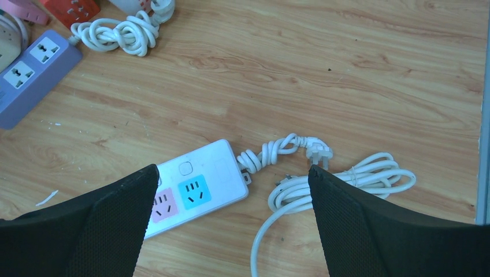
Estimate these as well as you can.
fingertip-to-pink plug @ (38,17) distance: 449 mm
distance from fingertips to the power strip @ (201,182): 165 mm
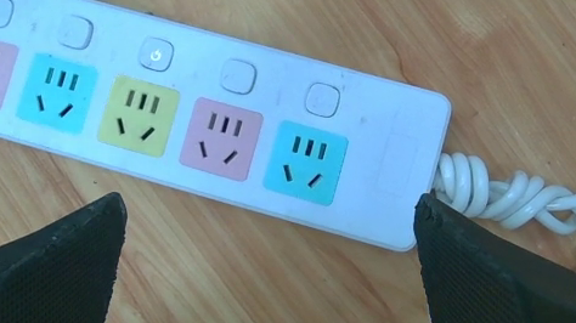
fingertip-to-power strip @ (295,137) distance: 102 mm
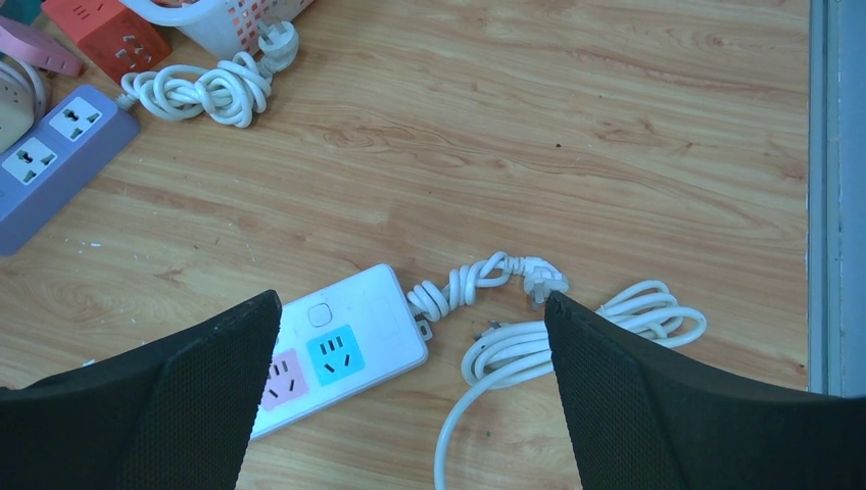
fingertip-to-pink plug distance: 447 mm
